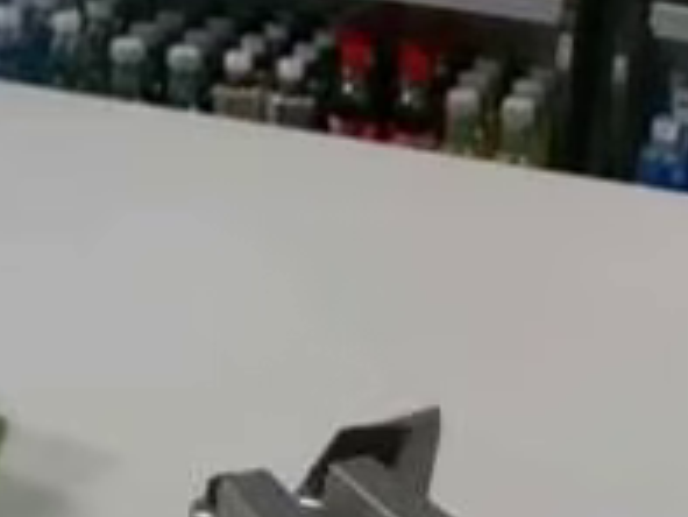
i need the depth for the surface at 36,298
approx. 21.3 in
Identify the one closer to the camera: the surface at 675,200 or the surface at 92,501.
the surface at 92,501
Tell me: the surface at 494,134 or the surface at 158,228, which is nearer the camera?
the surface at 158,228
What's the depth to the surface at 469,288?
approx. 21.7 in
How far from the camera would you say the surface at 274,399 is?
approx. 18.6 in
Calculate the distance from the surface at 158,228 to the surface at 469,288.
approx. 6.1 in
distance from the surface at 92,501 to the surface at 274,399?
approx. 3.1 in
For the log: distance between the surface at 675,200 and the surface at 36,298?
approx. 12.8 in
